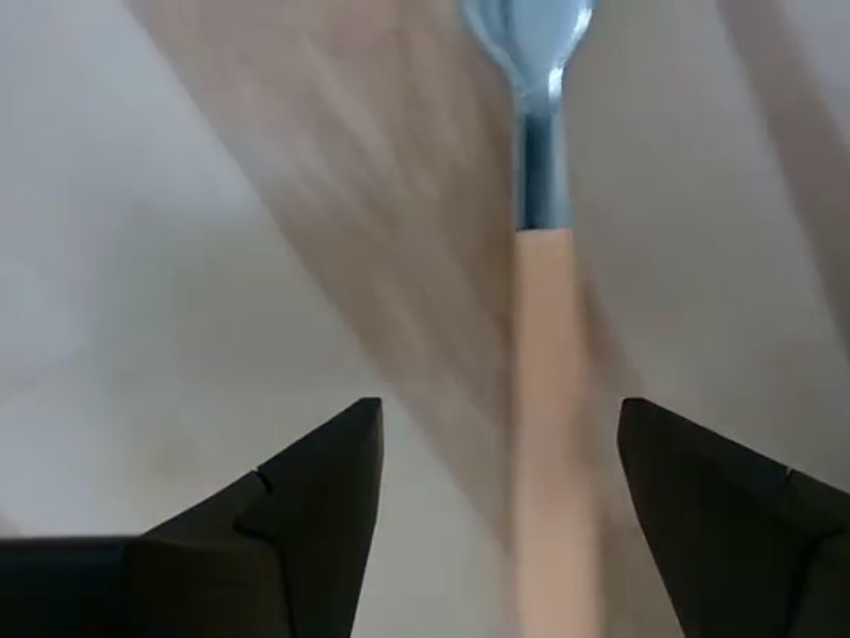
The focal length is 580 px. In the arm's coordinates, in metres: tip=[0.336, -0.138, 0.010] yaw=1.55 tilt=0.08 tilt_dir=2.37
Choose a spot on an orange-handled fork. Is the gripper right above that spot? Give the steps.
Orange-handled fork: at (548, 408)
Going straight down, the gripper lands at: (498, 408)
Error right in the picture ≈ 0.009 m
Error up in the picture ≈ 0.002 m
Picture right, in the arm's axes = (cos(yaw), sin(yaw)) = (cos(1.55), sin(1.55)) = (0.021, 1.000)
Picture up, in the arm's axes = (-sin(yaw), cos(yaw)) = (-1.000, 0.021)
Move = error right × picture right + error up × picture up = 0.009 × (0.021, 1.000) + 0.002 × (-1.000, 0.021) = (-0.002, 0.009) m
Target = tip + move = (0.336, -0.138) + (-0.002, 0.009) = (0.334, -0.129) m
Distance to move = √((-0.002)² + 0.009²) = 0.009 m
Lined up (within 0.02 m)? 0.009 < 0.02, so yes
